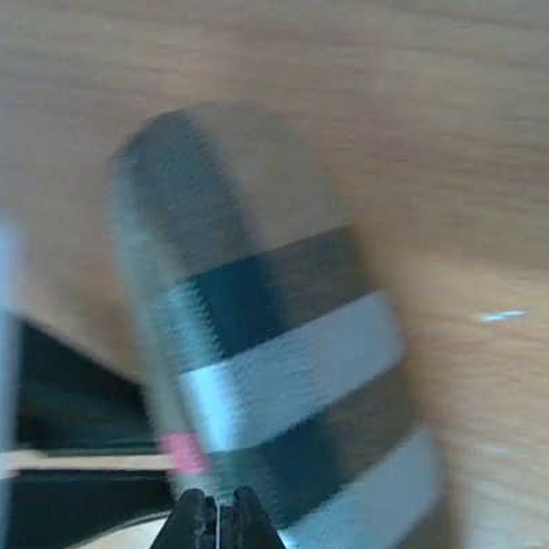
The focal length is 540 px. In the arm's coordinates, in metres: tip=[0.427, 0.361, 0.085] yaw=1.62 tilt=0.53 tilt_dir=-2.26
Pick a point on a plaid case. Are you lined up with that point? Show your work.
Plaid case: pixel (287, 369)
Where the gripper would land: (313, 405)
Error right in the picture ~ 0.005 m, after correcting for the viewing angle (in raw pixels, the point is left of the landing spot)
Error up in the picture ~ 0.021 m
Picture right, in the arm's axes = (cos(yaw), sin(yaw)) = (cos(1.62), sin(1.62)) = (-0.049, 0.999)
Picture up, in the arm's axes = (-sin(yaw), cos(yaw)) = (-0.999, -0.049)
Move = error right * picture right + error up * picture up = 0.005 * (-0.049, 0.999) + 0.021 * (-0.999, -0.049) = (-0.021, 0.004) m
New position = tip + move = (0.427, 0.361) + (-0.021, 0.004) = (0.406, 0.365) m
Length of the move = sqrt((-0.021)**2 + 0.004**2) = 0.021 m
Lined up (within 0.02 m)? 0.021 >= 0.02, so no
